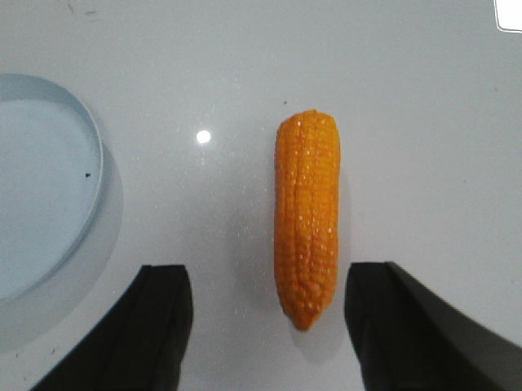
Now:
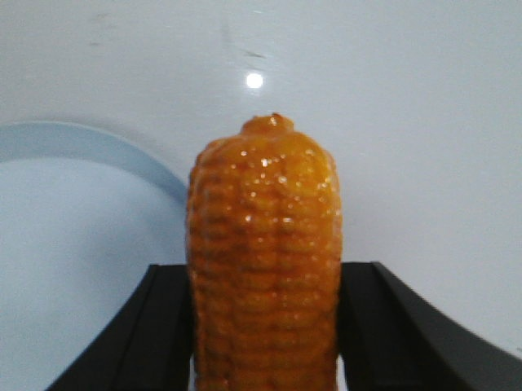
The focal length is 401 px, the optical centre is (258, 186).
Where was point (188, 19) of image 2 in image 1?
[39, 15]
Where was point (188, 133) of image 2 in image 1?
[55, 71]
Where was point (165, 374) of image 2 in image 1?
on the gripper
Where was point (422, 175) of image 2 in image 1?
[207, 42]
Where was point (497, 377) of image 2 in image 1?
on the gripper
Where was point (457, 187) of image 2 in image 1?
[230, 41]
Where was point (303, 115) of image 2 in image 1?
[124, 38]
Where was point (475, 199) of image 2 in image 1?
[242, 43]
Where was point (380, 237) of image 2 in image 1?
[190, 82]
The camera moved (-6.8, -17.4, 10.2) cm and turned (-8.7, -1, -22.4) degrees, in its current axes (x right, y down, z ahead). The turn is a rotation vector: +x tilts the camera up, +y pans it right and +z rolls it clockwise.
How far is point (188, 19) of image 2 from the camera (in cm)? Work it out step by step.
Match in image 1: (39, 15)
Lens distortion: small
With the camera's turn undone = (39, 15) rotated by (8.7, 1, 22.4) degrees = (128, -138)
Shift in y = -138 − 19 = -157 px
Pixels from centre = -138 − 186 = -324 px
Depth = (focal length × move down − pixels from centre × move ahead) / shift = (401 × (-17.4) − (-324) × 10.2) / (-157) = (-6977.4 − (-3304.8)) / (-157) = -3672.6 / (-157) = 23.4 cm
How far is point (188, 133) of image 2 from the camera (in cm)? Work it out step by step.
Match in image 1: (55, 71)
Lens distortion: small
With the camera's turn undone = (55, 71) rotated by (8.7, 1, 22.4) degrees = (124, -70)
Shift in y = -70 − 133 = -203 px
Pixels from centre = -70 − 186 = -256 px
Depth = (focal length × move down − pixels from centre × move ahead) / shift = (401 × (-17.4) − (-256) × 10.2) / (-203) = (-6977.4 − (-2611.2)) / (-203) = -4366.2 / (-203) = 21.5 cm
